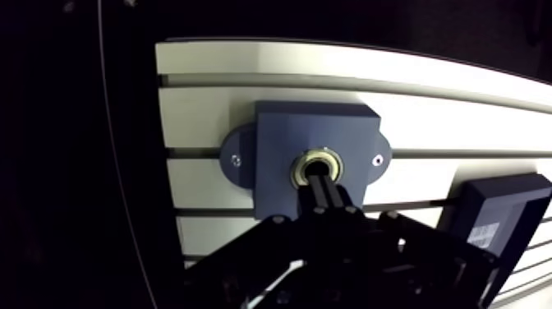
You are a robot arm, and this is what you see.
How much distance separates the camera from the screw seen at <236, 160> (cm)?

20.2 centimetres

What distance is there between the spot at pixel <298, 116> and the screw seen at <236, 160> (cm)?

5.1 centimetres

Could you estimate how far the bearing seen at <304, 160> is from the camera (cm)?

18.6 centimetres

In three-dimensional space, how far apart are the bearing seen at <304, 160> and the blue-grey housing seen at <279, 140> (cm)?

1.9 centimetres

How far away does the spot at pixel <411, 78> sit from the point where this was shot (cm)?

19.5 centimetres

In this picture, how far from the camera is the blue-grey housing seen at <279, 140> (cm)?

18.2 centimetres

